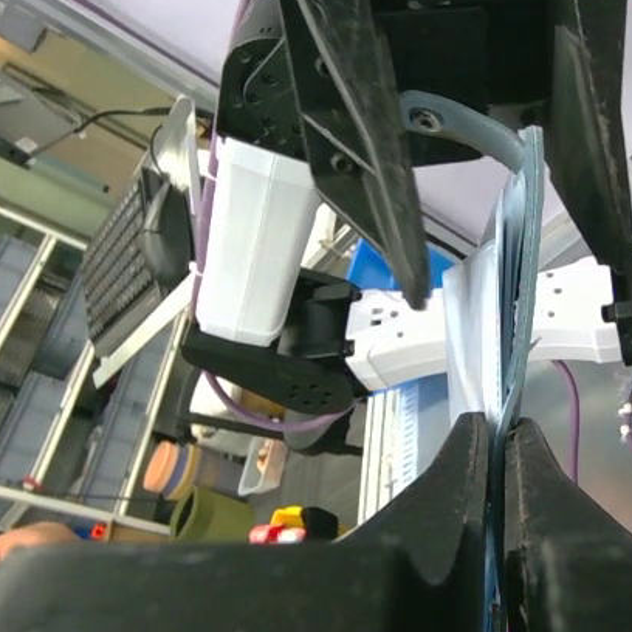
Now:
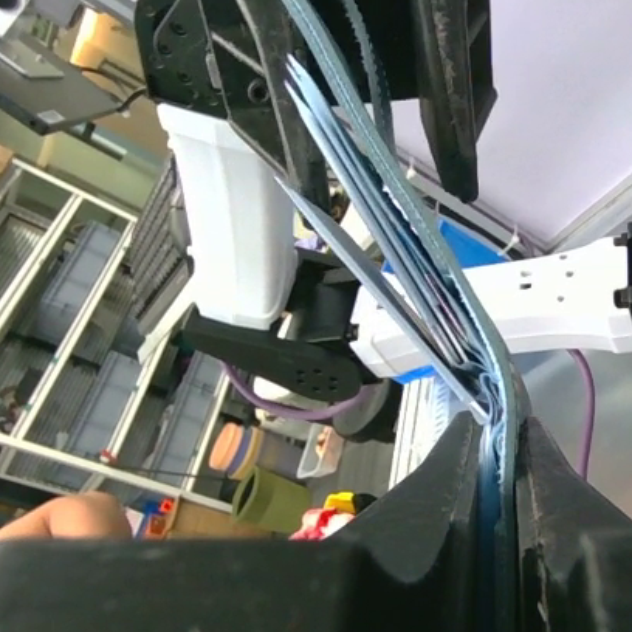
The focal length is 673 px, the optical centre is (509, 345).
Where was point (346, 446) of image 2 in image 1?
[289, 461]
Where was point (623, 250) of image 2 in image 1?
[606, 269]
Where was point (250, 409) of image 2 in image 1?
[187, 426]
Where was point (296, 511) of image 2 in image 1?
[241, 529]
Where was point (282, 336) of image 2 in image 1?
[281, 353]
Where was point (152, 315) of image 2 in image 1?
[114, 336]
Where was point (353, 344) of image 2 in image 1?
[349, 359]
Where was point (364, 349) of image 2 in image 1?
[360, 364]
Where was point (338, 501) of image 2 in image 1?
[286, 516]
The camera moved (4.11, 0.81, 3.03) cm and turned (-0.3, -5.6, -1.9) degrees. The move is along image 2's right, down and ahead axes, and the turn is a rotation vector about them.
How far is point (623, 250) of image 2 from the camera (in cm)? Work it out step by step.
Match in image 1: (606, 269)
Lens distortion: small
With the camera's turn undone = (606, 269) rotated by (0.3, 5.6, 1.9) degrees = (677, 268)
Disparity in x = 677 - 623 = 54 px
Pixels from centre = 677 - 509 = 168 px
Depth = (focal length * move right - pixels from centre * move ahead) / disparity = (673 * 4.11 - 168 * 3.03) / 54 = (2766.03 - 509.04) / 54 = 2256.99 / 54 = 41.8 cm
